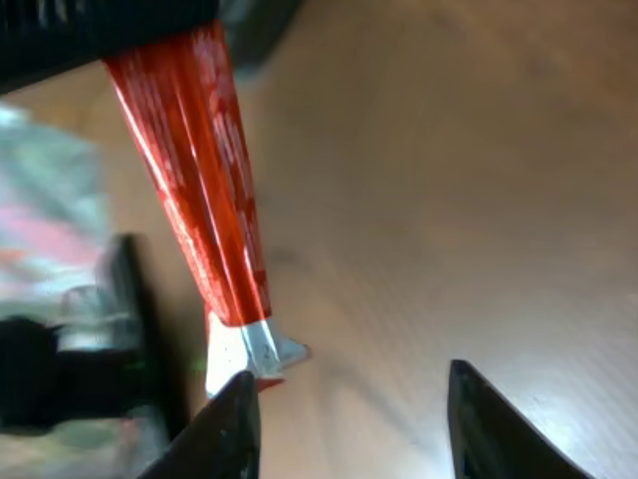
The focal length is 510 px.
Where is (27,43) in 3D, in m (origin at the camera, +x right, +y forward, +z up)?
(-0.063, 0.111, 0.043)

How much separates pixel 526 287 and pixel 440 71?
0.494 ft

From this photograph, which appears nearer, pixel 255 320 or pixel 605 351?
pixel 255 320

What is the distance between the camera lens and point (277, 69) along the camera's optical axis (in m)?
0.465

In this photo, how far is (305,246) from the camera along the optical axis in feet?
1.261

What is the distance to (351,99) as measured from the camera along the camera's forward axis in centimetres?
37.8

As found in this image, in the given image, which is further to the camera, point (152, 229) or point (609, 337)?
point (152, 229)

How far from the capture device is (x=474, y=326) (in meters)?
0.265

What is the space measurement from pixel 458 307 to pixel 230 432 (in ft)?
0.718

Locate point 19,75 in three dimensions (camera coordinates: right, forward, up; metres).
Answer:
(-0.065, 0.112, 0.036)

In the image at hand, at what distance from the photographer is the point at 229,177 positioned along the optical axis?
135 millimetres

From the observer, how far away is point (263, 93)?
1.561 feet

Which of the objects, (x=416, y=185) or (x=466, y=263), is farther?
(x=416, y=185)

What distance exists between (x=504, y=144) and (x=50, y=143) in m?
0.873

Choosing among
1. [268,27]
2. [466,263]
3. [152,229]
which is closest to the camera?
[466,263]

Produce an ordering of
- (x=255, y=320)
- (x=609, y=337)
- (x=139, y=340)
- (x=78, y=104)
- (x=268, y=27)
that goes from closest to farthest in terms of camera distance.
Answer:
(x=255, y=320) → (x=609, y=337) → (x=268, y=27) → (x=139, y=340) → (x=78, y=104)

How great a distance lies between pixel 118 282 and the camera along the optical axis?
1.919 ft

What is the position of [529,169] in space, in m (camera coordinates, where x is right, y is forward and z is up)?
(0.110, 0.258, 0.036)

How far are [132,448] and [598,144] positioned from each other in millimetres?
423

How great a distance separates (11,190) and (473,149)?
3.007ft

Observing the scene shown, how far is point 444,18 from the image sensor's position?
1.059 ft

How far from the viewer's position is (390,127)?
13.39 inches

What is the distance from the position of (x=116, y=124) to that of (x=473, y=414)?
32.31 inches
